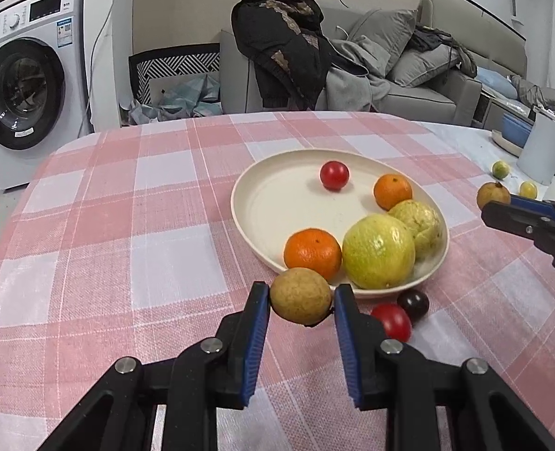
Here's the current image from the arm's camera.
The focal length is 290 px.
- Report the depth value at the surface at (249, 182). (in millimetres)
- 269 millimetres
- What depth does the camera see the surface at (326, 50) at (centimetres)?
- 95.8 centimetres
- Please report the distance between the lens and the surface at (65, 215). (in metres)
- 0.240 metres
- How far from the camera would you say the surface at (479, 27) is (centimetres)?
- 161.0 centimetres
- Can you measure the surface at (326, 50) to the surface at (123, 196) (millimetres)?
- 1005 millimetres
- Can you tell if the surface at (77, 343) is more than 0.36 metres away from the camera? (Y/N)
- N
